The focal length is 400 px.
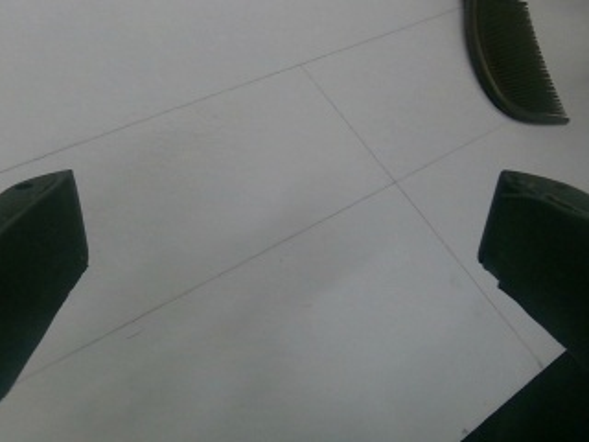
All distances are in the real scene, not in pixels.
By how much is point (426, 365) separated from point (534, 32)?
0.259 metres

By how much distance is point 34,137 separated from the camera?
0.184 meters

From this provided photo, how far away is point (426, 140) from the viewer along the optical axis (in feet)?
0.772

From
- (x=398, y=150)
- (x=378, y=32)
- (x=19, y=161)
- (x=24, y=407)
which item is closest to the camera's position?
(x=24, y=407)

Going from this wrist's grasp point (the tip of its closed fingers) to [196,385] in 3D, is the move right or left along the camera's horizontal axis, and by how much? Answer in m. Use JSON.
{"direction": "left", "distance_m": 0.033}

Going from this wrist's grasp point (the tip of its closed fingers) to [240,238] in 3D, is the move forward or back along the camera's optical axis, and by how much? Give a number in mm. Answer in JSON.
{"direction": "forward", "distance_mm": 77}

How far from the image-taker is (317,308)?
0.178 m

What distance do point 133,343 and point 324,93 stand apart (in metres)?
0.169

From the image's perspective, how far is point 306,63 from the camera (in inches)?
9.59

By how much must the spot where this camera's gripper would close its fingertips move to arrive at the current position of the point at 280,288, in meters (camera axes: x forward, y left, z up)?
(0.071, 0.001, -0.035)

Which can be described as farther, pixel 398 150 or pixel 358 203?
pixel 398 150

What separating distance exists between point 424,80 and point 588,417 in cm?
19.3

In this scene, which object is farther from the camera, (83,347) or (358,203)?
(358,203)

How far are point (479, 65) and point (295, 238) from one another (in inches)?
6.89

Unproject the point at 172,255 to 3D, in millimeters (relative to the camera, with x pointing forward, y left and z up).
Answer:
(174, 55, -15)

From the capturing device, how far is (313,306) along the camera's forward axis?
17.8 centimetres

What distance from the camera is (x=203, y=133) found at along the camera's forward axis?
0.676 ft

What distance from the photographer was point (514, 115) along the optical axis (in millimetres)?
254

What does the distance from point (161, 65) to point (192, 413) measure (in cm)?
18.1

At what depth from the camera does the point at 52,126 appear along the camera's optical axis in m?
0.189

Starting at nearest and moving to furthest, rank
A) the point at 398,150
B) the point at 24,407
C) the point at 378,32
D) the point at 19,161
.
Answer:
the point at 24,407
the point at 19,161
the point at 398,150
the point at 378,32

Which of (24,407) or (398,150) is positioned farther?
(398,150)

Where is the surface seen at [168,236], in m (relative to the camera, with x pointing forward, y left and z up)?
(0.178, 0.058, -0.007)

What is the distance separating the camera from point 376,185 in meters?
0.214

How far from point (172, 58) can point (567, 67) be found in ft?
0.870

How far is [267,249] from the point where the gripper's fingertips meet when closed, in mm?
80

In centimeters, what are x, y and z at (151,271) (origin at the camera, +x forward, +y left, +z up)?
(16.9, 6.2, -2.2)
